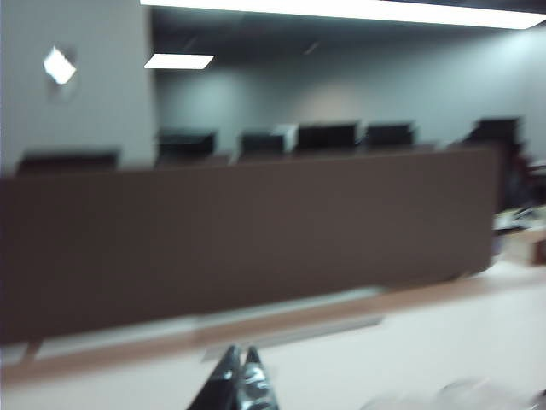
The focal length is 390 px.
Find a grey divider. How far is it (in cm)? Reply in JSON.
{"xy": [107, 249], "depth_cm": 76.0}
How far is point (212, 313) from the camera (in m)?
0.853
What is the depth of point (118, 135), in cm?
223.3
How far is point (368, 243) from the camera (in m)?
0.930
